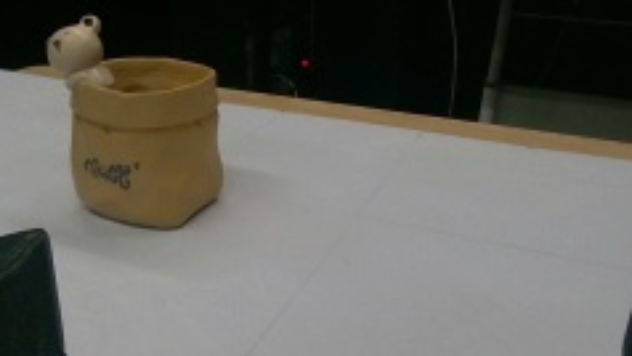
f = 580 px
The small tan sack-shaped ceramic pot located at <147, 174> has a width of 7.6 centimetres.
The picture puts the small tan sack-shaped ceramic pot located at <147, 174> at a depth of 29.6 centimetres.
